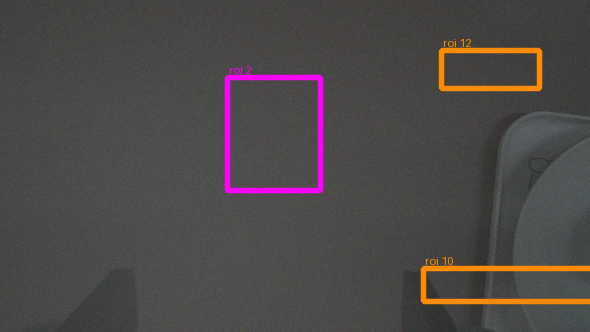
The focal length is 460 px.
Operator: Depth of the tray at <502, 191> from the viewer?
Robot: approx. 14.0 inches
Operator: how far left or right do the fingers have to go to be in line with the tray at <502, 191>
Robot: right 6.7 inches
